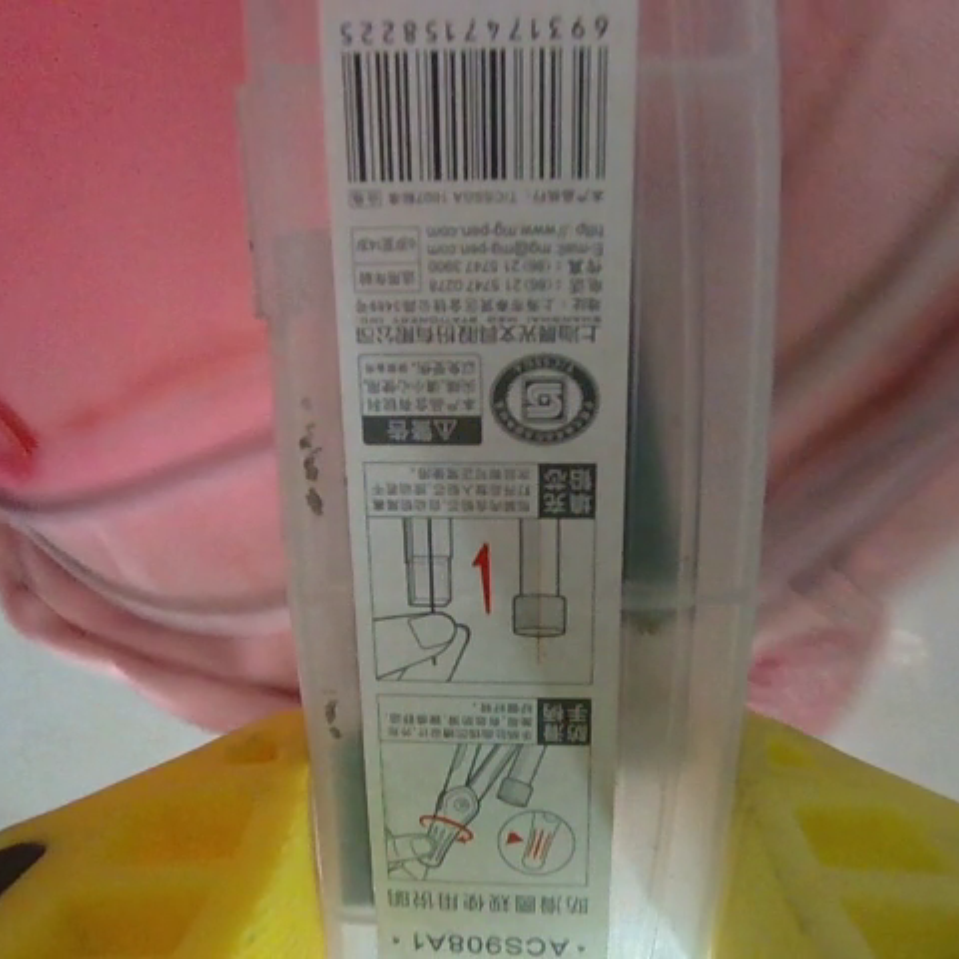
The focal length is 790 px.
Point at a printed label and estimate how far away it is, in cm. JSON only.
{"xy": [478, 118], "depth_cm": 6.2}
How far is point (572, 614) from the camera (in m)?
0.07
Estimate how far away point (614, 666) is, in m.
0.07
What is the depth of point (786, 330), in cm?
18.0
